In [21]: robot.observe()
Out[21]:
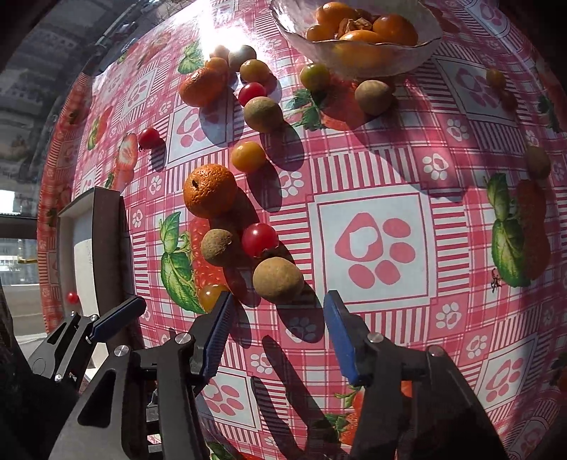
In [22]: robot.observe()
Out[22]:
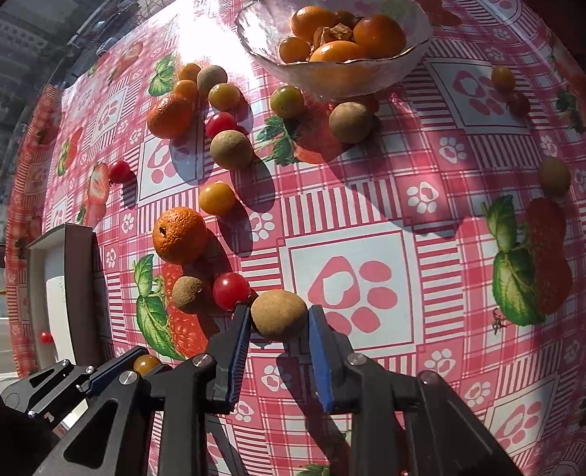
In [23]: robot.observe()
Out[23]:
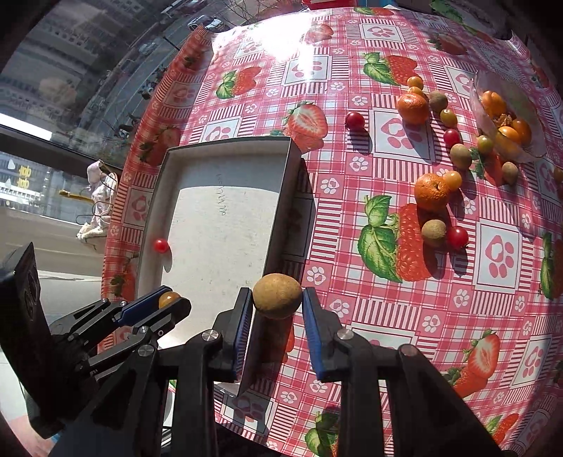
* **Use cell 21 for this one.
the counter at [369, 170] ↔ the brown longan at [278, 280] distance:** 3.3 inches
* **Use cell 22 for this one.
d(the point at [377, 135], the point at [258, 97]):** 3.6 inches
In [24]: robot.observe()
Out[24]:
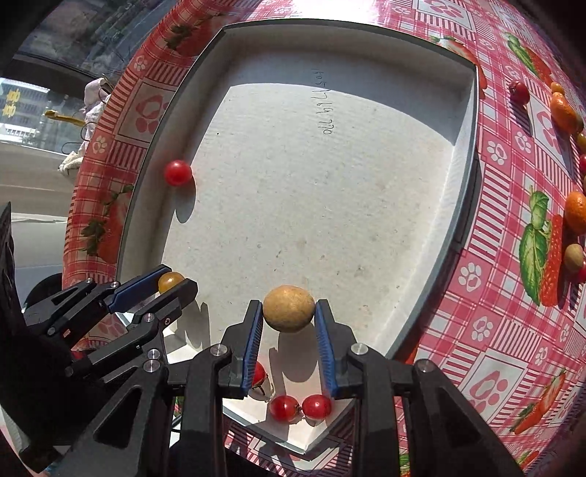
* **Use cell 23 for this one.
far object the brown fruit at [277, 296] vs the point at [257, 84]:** the point at [257, 84]
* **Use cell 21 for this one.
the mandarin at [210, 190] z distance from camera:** 4.8 inches
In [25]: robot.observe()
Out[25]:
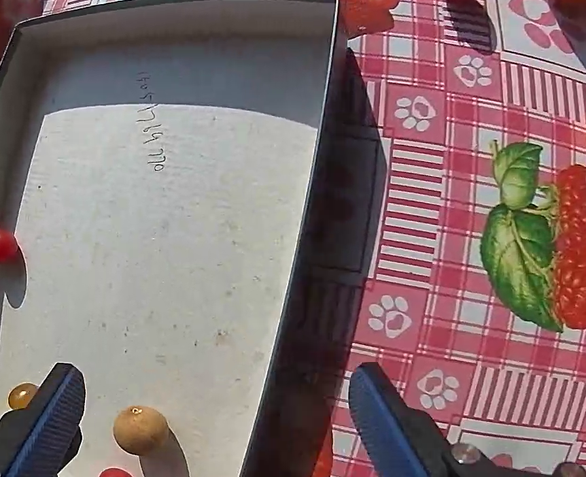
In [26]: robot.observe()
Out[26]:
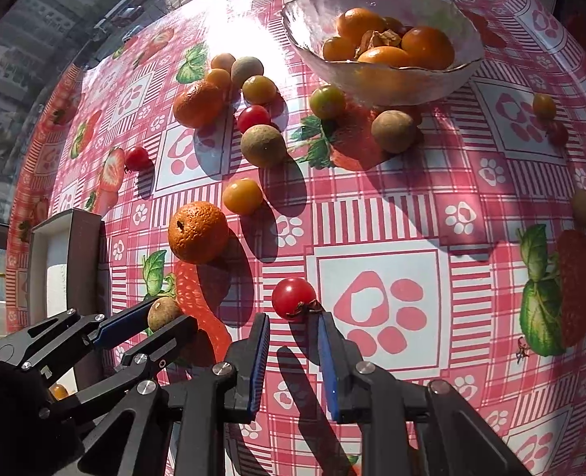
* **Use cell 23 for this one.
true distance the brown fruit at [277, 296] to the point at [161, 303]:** 4.5 inches
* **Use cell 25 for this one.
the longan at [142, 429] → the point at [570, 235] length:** 8.7 inches
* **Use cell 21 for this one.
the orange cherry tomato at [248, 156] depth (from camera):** 5.0 inches
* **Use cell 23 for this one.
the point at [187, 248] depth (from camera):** 11.0 inches
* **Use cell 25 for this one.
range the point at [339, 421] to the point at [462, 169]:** 5.0 inches
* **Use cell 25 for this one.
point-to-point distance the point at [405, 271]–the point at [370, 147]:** 2.3 inches
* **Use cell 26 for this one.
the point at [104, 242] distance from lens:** 7.6 inches
